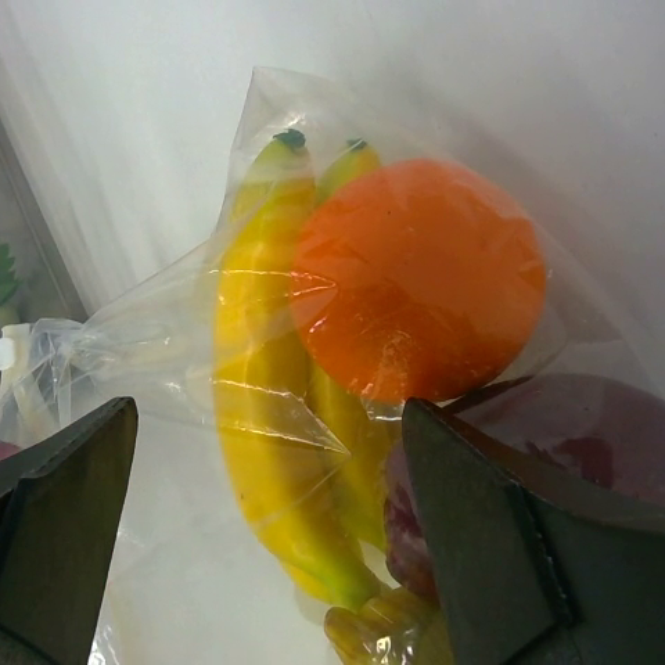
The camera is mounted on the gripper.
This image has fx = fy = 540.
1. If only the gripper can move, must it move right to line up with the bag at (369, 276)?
Yes
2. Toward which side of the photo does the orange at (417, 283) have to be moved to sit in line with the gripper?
left
